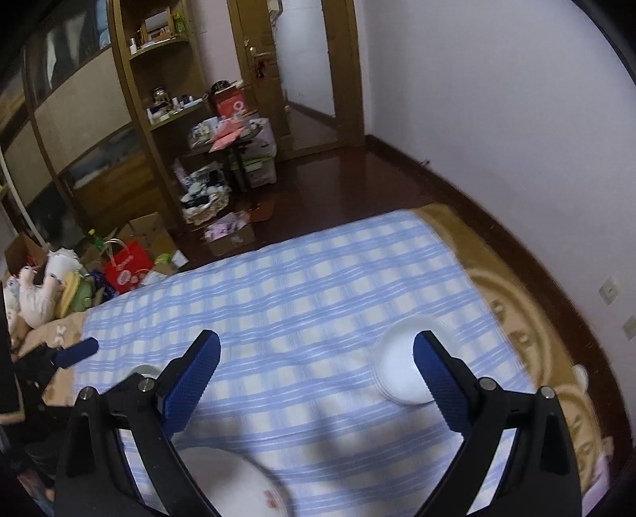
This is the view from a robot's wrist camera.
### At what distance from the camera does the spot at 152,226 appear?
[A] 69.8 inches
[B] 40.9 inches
B

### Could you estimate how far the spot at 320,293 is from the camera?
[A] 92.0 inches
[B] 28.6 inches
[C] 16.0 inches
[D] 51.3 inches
C

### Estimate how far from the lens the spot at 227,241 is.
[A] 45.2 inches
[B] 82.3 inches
A

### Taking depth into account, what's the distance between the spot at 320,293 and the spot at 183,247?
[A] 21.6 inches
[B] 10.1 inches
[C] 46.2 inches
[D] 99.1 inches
C

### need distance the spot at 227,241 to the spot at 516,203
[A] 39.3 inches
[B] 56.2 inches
B

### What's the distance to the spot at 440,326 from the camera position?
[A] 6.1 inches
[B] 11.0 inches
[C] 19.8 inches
B

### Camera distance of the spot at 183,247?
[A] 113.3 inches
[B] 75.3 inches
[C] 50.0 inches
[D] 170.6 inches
C

